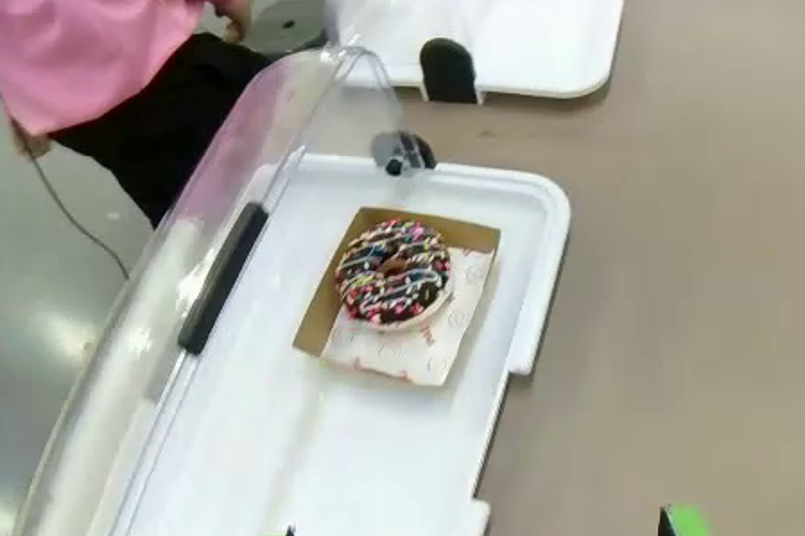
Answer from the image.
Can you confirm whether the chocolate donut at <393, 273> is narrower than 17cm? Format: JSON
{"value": true}
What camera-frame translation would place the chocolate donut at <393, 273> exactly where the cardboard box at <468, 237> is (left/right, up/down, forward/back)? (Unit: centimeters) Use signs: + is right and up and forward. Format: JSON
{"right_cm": 5.9, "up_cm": 3.1, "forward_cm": 1.7}
